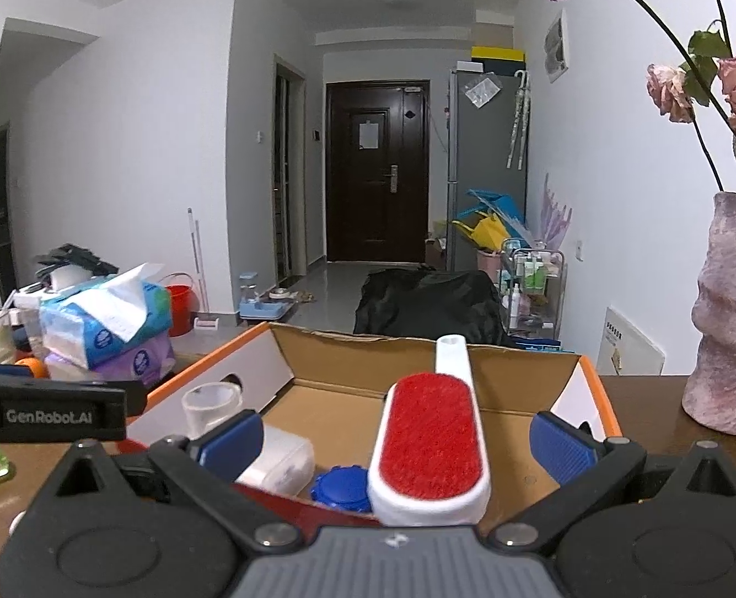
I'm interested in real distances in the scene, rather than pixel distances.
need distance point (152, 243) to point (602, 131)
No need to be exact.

Around 2.8 m.

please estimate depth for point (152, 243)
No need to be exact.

Estimated at 2.7 m.

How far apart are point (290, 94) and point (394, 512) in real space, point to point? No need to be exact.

Best guess: 4.2 m.

